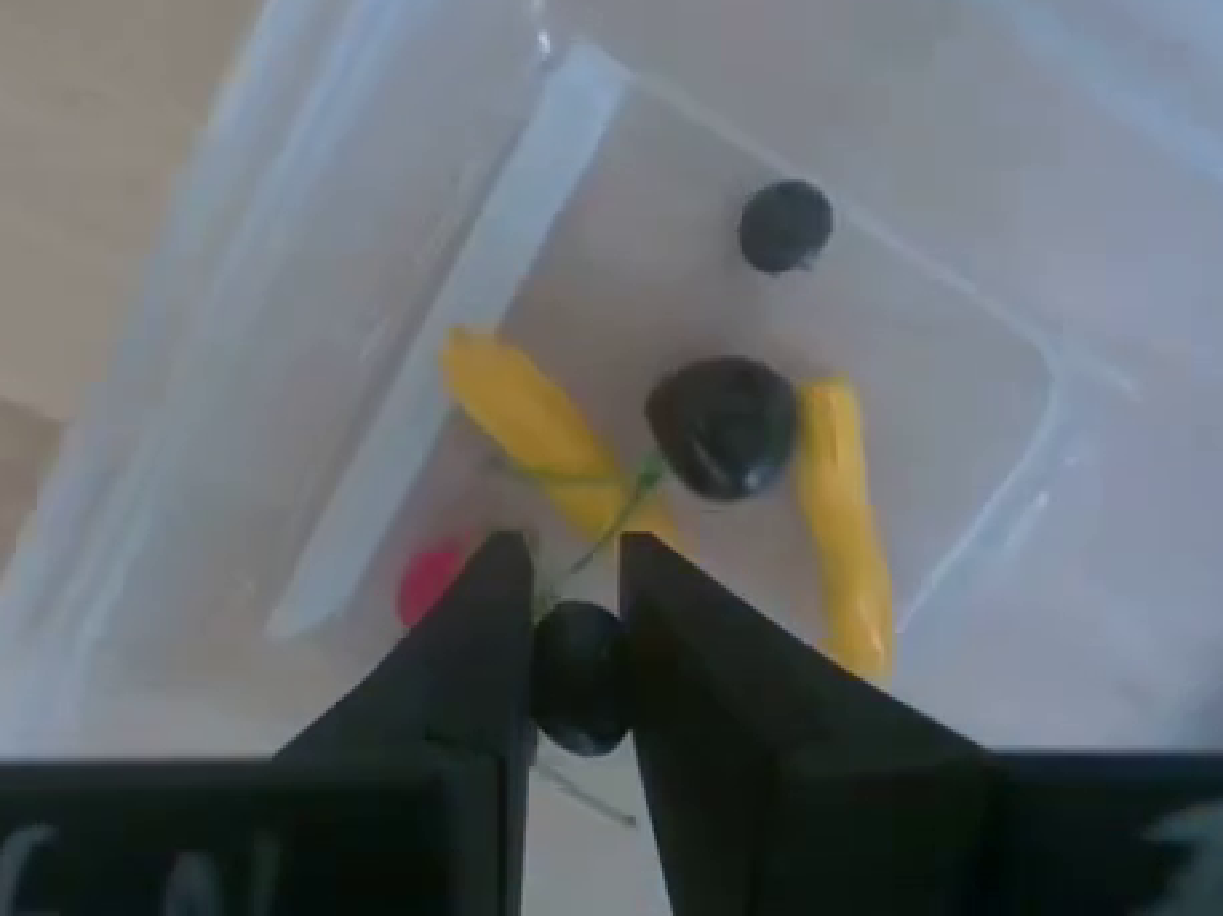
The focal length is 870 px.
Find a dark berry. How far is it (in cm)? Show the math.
Pixel: (583, 676)
Edge pixels: (582, 602), (582, 754)
Span in the image = 754 - 602 = 152 px
True span ≈ 1.7 cm
Distance = focal length × true span / span in the image = 870 × 1.7 / 152 = 9.7 cm
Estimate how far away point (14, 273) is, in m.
0.154
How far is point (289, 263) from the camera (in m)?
0.154
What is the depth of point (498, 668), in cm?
6.8
